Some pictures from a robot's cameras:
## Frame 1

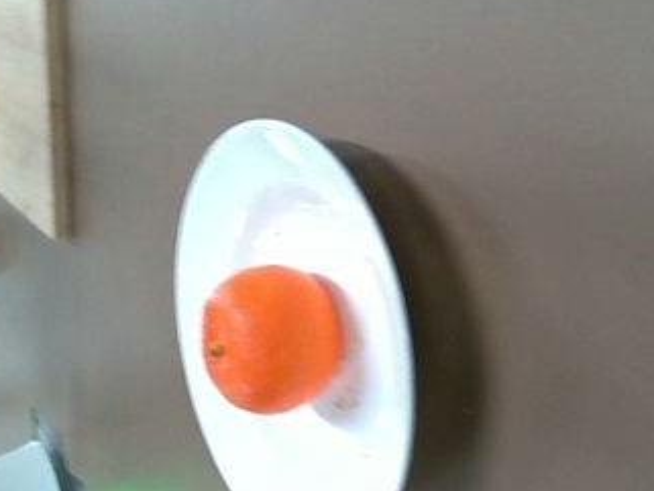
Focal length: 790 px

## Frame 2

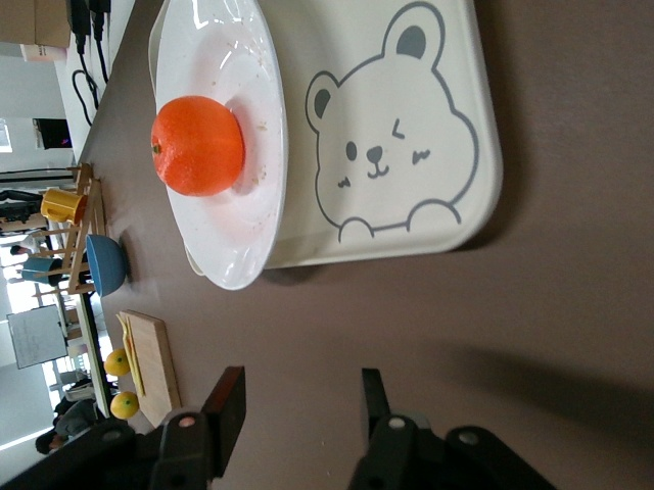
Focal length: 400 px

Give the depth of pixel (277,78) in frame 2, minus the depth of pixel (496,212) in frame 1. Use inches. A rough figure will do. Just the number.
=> -4
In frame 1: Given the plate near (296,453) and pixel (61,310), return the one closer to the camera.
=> plate near (296,453)
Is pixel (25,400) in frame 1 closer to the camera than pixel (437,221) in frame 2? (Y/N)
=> N
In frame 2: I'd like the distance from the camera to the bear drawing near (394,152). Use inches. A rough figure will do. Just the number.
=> 8
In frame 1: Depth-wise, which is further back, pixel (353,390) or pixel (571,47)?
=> pixel (353,390)
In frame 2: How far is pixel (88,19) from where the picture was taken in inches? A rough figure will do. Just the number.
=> 27
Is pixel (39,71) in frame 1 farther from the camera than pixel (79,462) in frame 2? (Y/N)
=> Y
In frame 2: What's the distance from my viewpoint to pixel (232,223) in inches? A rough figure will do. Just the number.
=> 14
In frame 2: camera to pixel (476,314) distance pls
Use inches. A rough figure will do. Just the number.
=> 7
